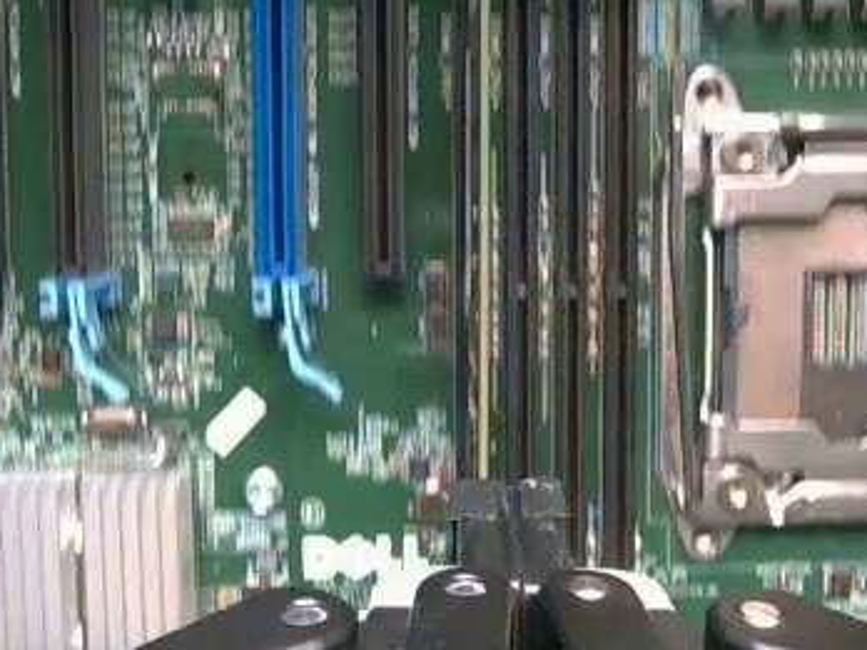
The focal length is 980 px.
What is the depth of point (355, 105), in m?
0.201
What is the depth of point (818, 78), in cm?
20.3
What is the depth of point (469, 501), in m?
0.151
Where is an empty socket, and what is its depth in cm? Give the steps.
Position in the image: (845, 317)
Endpoints: (842, 115), (842, 521)
Size in pixels = 521 − 115 = 406 px
Real size ≈ 8.4 cm
Depth = focal length × real size ÷ size in pixels = 980 × 8.4 ÷ 406 = 20.3 cm
